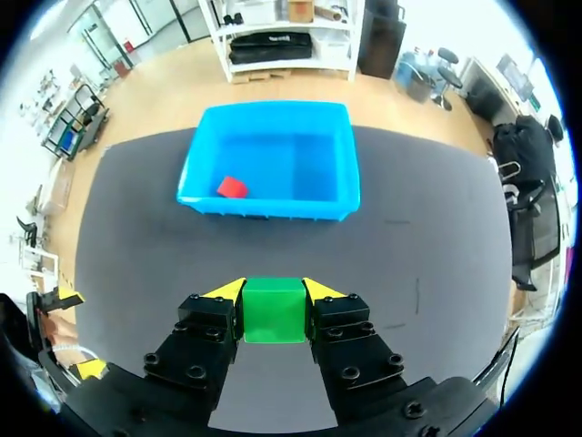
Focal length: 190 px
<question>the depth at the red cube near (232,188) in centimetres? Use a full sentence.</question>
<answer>The camera sees the red cube near (232,188) at a depth of 26.6cm.</answer>
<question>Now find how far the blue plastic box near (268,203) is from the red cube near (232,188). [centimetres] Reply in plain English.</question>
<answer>Straight-line distance, the red cube near (232,188) to the blue plastic box near (268,203): 8.0cm.</answer>
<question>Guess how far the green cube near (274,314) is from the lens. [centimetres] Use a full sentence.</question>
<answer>Along the camera's viewing axis, the green cube near (274,314) is 9.1cm out.</answer>
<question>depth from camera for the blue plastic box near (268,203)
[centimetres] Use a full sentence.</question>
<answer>The camera is separated from the blue plastic box near (268,203) by 21.4cm.</answer>
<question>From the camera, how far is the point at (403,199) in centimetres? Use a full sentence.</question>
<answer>In this image, the depth of the point at (403,199) is roughly 26.8cm.</answer>
